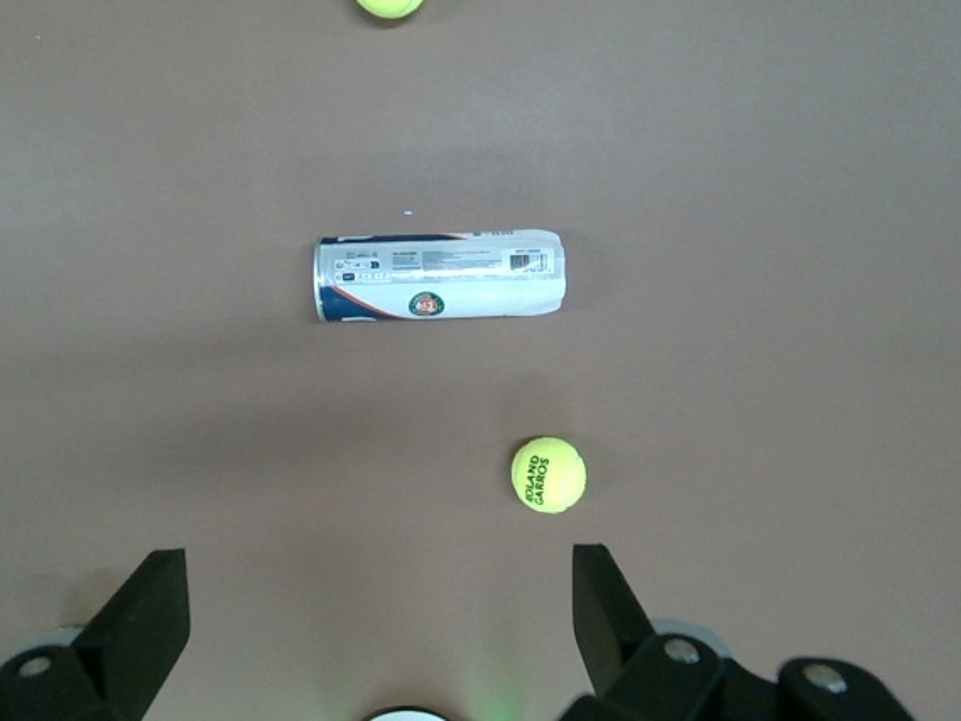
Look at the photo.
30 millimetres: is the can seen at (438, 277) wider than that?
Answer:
Yes.
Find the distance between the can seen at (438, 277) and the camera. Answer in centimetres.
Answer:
About 54.1 centimetres.
